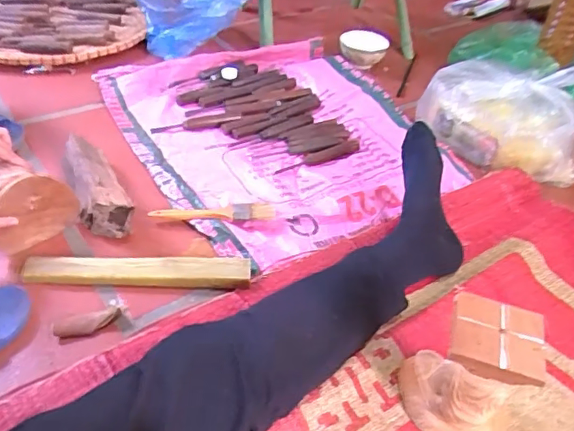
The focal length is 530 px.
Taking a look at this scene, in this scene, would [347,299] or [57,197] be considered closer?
[347,299]

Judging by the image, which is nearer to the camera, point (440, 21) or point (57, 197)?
point (57, 197)

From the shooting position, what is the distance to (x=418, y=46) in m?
1.24

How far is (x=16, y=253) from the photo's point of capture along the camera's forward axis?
0.71 meters

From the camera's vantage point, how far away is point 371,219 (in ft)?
2.61

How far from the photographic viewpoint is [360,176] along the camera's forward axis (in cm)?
86.8

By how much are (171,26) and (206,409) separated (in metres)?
0.84

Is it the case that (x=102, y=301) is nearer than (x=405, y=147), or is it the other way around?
(x=102, y=301)

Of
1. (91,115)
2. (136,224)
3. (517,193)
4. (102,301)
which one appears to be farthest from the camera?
(91,115)

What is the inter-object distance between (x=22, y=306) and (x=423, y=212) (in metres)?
0.51

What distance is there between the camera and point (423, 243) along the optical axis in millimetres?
694

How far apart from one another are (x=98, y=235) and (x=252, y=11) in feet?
2.73

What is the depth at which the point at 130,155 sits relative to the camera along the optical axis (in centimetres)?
87.1

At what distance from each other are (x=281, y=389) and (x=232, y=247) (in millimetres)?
275

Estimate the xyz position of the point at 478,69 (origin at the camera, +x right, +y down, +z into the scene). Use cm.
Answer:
(33.7, -25.6, 93.5)

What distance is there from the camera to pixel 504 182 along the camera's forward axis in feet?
2.77

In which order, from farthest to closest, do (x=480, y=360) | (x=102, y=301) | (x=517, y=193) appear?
1. (x=517, y=193)
2. (x=102, y=301)
3. (x=480, y=360)

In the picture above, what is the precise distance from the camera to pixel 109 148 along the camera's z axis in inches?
34.48

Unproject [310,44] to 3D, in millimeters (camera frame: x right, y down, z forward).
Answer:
(50, -363, 1133)

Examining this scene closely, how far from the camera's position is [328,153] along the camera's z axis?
0.91 meters

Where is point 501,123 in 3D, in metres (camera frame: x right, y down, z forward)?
(0.340, -0.147, 0.846)

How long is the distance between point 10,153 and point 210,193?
0.28 meters

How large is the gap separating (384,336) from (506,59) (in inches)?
26.75
